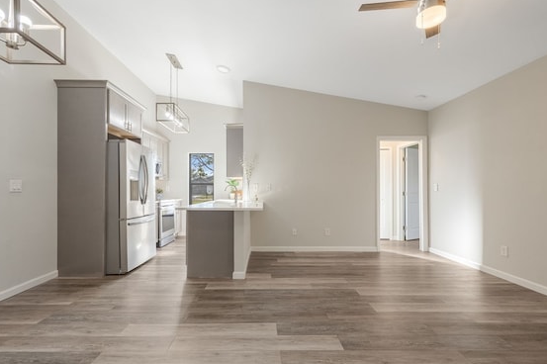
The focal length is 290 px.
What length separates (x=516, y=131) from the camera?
355cm

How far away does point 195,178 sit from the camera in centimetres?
709

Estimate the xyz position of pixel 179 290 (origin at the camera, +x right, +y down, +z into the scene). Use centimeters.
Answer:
(-103, 118, 309)

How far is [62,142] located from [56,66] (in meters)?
0.94

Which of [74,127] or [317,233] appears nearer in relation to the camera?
[74,127]

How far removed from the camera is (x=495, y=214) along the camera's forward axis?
387 centimetres

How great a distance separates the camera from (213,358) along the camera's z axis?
1815 millimetres

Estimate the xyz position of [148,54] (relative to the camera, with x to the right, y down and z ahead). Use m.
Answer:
(-2.05, -2.08, 4.69)

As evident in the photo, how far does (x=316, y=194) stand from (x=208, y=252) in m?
2.34

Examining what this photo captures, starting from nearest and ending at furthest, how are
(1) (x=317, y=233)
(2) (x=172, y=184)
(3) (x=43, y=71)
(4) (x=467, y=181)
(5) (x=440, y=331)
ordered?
(5) (x=440, y=331), (3) (x=43, y=71), (4) (x=467, y=181), (1) (x=317, y=233), (2) (x=172, y=184)

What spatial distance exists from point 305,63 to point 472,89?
7.83 ft

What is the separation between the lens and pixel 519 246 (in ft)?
11.5

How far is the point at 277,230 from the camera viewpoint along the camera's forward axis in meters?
5.18

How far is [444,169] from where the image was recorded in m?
4.94

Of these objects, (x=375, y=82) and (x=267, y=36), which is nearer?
(x=267, y=36)

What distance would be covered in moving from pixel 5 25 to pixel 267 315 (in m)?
2.61

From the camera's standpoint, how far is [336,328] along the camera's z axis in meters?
2.26

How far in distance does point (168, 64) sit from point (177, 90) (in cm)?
148

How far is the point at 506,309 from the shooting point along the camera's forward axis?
276cm

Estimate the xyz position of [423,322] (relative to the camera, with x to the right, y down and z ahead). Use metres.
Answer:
(1.21, 1.15, 2.40)

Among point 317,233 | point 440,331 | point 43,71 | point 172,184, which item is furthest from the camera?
point 172,184

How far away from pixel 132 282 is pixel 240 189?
12.5 ft

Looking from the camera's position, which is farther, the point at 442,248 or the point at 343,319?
the point at 442,248
